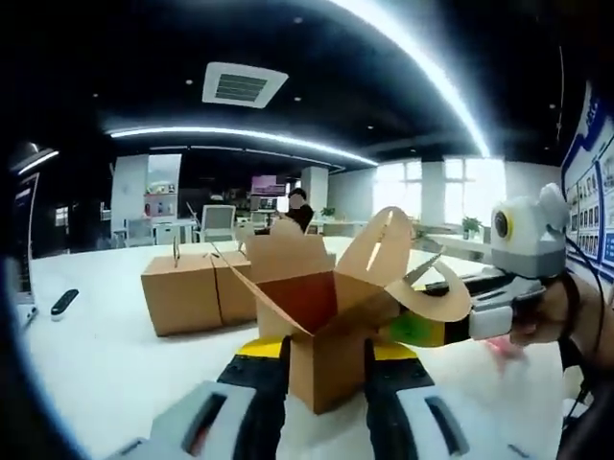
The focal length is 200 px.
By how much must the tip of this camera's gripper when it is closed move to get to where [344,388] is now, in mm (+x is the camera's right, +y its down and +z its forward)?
(21, 64, 8)

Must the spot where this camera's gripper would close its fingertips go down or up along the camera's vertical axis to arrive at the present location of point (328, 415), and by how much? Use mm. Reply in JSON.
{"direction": "down", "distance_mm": 84}

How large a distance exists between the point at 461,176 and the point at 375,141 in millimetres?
2072

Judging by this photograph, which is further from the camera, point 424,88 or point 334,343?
point 424,88

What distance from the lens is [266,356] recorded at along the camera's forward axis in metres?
0.083

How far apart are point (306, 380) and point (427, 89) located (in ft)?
9.152

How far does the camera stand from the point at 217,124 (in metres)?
2.701

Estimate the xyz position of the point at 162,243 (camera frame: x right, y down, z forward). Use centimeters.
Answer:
(-231.9, -2.8, 228.1)

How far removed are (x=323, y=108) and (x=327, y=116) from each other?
10.38 inches

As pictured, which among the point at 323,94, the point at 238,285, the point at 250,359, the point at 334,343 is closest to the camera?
the point at 250,359

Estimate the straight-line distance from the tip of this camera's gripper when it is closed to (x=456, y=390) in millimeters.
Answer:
159

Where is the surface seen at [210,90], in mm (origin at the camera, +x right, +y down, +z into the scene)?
(-1328, -1853, 1601)

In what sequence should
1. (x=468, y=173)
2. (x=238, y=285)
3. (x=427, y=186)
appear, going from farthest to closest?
(x=427, y=186) → (x=468, y=173) → (x=238, y=285)

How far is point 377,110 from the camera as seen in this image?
241.6cm

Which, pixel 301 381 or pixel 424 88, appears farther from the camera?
pixel 424 88

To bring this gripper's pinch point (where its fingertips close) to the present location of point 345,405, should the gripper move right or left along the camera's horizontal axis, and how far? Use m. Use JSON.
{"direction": "right", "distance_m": 0.022}

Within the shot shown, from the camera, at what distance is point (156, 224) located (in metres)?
2.224

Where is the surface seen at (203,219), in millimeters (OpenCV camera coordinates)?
(-1433, -314, 2150)

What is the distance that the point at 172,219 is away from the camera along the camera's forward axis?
287.0 centimetres

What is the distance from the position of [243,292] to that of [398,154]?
16.315 feet

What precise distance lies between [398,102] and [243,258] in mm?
2907

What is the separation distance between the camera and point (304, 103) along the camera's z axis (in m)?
2.355

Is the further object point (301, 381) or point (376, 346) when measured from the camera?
point (301, 381)

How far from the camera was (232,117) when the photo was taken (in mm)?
2560

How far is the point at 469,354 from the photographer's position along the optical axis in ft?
0.569

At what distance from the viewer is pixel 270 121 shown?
2.873 meters

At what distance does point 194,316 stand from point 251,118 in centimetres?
344.6
